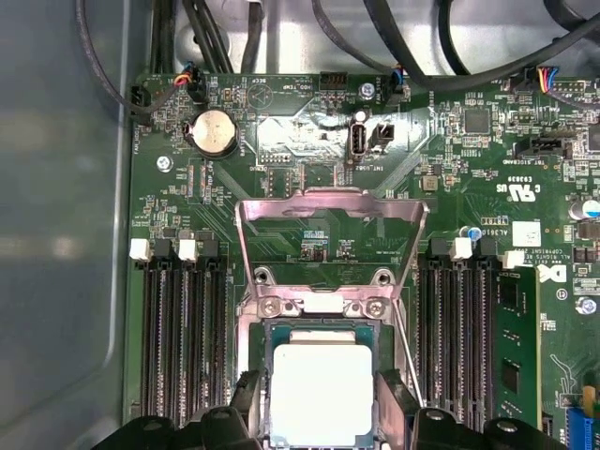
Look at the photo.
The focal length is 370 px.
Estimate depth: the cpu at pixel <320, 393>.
157 millimetres.

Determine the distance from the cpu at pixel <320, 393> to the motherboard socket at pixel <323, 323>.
29 millimetres.

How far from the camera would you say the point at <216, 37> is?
189 millimetres.

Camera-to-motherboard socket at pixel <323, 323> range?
165 millimetres.

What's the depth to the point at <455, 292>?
167 millimetres.

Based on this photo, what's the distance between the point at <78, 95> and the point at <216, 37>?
80 millimetres.

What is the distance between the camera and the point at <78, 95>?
139 millimetres.

